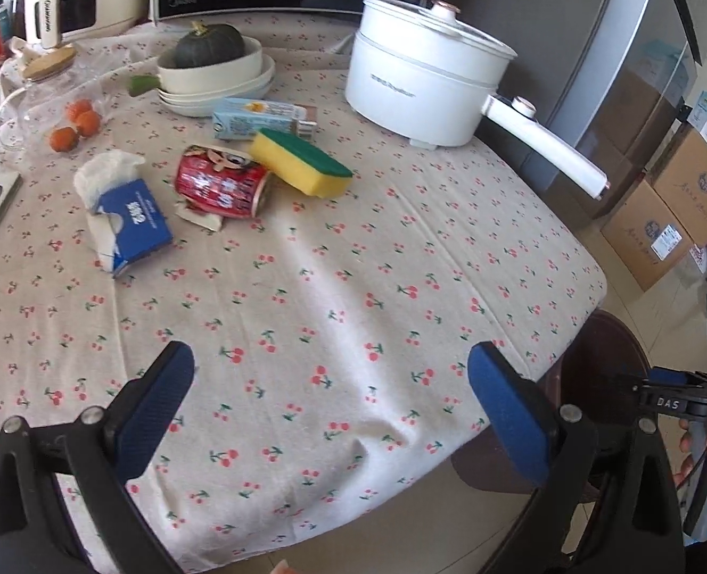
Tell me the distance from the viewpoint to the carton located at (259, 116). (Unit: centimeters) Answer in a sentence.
In camera coordinates, the carton located at (259, 116) has a depth of 31.0 cm.
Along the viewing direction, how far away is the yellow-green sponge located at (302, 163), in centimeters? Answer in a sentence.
From the viewpoint of this photo, the yellow-green sponge located at (302, 163) is 26.4 cm away.
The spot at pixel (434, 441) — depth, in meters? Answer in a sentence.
From the lens, the spot at pixel (434, 441) is about 0.204 m away.
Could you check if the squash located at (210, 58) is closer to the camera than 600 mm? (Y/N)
Y
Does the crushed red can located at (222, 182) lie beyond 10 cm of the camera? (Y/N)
Y
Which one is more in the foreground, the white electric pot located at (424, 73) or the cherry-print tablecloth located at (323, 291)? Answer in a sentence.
From the camera's viewpoint, the closer of the white electric pot located at (424, 73) and the cherry-print tablecloth located at (323, 291) is the cherry-print tablecloth.
